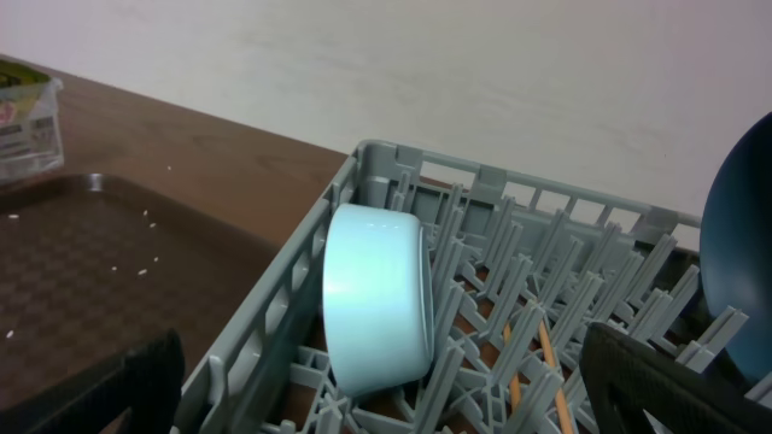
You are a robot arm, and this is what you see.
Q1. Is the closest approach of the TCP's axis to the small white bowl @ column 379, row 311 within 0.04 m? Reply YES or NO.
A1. NO.

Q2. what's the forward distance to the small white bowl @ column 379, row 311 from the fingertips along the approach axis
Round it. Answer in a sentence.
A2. The approach-axis offset between the TCP and the small white bowl @ column 379, row 311 is 9 cm.

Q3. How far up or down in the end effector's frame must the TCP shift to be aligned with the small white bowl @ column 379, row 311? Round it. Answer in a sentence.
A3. The gripper's vertical error to the small white bowl @ column 379, row 311, expressed in its own frame, is 6 cm down.

